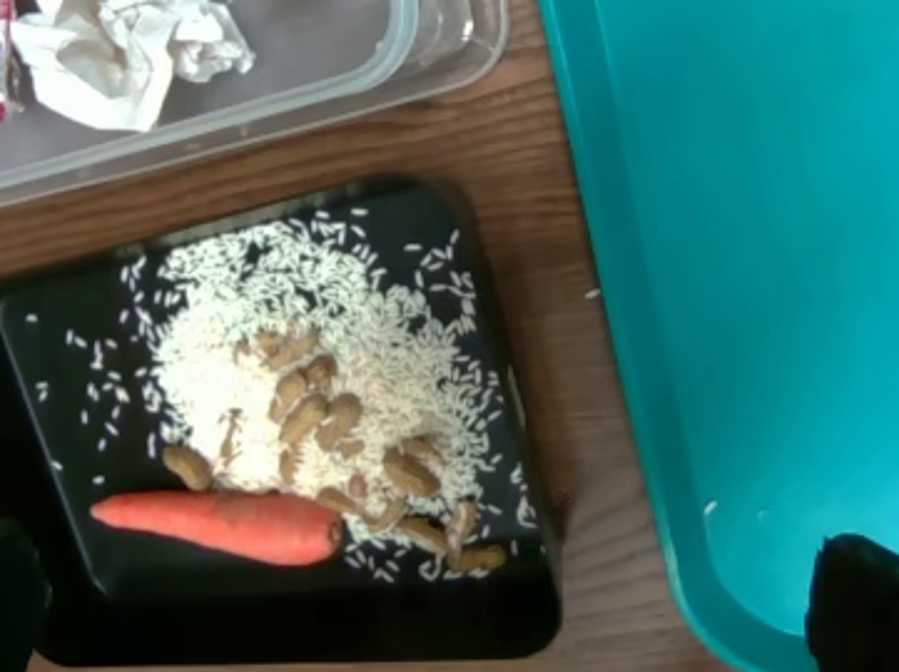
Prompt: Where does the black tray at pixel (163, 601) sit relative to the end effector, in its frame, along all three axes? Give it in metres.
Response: left 0.132 m, down 0.250 m, forward 0.220 m

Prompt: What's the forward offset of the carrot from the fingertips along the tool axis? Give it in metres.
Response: around 0.192 m

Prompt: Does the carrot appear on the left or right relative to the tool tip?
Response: left

